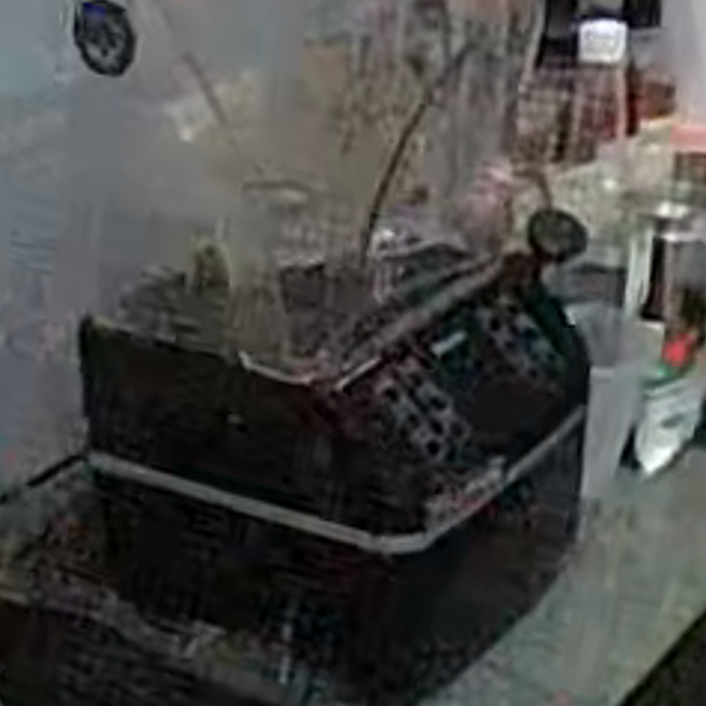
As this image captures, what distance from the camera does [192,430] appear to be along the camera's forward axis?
1013 millimetres

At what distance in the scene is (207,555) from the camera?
1.03 meters

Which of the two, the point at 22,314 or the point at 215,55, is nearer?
the point at 215,55

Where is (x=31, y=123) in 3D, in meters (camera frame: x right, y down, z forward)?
(-0.216, -0.154, 1.121)

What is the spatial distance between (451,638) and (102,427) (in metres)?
0.26

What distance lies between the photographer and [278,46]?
977mm

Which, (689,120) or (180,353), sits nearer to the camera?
(180,353)

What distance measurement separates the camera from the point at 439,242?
39.17 inches

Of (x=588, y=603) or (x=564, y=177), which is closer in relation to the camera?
(x=588, y=603)

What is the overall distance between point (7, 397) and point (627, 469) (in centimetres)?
45.4

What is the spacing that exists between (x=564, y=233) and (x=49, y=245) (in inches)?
14.05

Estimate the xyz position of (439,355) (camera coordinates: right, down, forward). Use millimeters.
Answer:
(50, 2, 974)

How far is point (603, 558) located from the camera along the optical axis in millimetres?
1150

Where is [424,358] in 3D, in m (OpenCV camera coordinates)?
(0.041, 0.004, 0.967)

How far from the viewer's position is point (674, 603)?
1.12 metres

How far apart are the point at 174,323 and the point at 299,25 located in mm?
188

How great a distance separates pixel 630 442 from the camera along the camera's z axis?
1234 mm

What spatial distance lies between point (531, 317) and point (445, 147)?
0.382 ft

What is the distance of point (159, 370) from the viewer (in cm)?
100.3

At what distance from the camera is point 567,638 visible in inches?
41.80

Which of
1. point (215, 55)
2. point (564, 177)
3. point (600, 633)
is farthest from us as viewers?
point (564, 177)

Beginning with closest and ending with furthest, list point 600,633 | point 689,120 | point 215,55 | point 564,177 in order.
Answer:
point 215,55
point 600,633
point 564,177
point 689,120

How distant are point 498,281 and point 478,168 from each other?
0.07 meters
